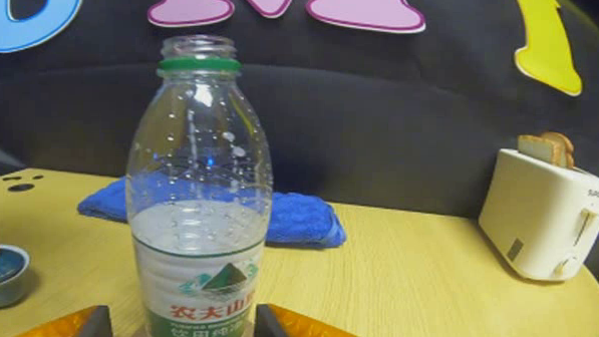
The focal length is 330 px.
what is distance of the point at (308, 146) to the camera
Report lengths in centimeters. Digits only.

60.0

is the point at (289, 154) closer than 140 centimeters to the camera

yes

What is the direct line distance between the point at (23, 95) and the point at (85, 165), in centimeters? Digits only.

23.6

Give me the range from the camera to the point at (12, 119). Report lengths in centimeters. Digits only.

50.4

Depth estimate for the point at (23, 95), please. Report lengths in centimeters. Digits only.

50.8

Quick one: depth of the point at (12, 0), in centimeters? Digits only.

43.8

